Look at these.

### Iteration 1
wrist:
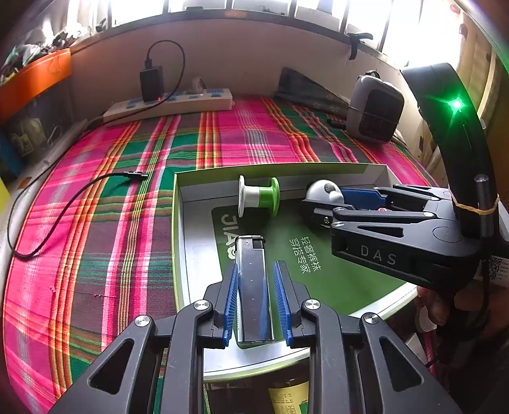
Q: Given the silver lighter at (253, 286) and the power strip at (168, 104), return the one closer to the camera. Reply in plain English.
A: Pretty sure it's the silver lighter.
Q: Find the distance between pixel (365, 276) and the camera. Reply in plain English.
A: About 0.145 metres from the camera.

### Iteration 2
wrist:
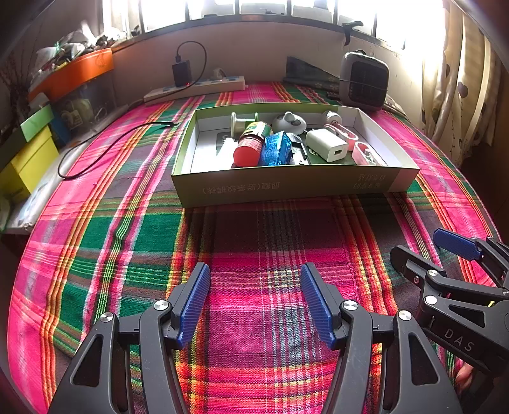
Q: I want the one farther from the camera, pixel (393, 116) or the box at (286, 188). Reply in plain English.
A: That's pixel (393, 116).
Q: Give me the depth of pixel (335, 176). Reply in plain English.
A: About 0.147 metres.
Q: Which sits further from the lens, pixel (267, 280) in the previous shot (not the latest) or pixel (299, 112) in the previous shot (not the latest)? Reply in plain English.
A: Pixel (299, 112) in the previous shot (not the latest), it's more distant.
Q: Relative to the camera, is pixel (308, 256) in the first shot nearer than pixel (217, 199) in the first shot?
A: Yes
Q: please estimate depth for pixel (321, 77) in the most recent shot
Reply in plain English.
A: I'd say 0.411 metres.
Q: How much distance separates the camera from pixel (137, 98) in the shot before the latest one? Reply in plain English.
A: Roughly 0.294 metres.
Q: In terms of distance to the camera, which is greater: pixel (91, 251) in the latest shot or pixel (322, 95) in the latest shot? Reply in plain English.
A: Pixel (322, 95) in the latest shot is more distant.
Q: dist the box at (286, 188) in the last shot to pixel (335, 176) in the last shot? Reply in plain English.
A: roughly 0.041 metres
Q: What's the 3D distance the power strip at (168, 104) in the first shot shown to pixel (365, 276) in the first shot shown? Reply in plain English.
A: Somewhere around 0.379 metres.
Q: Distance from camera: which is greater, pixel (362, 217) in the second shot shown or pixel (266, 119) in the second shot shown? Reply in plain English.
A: The farther one is pixel (266, 119) in the second shot shown.
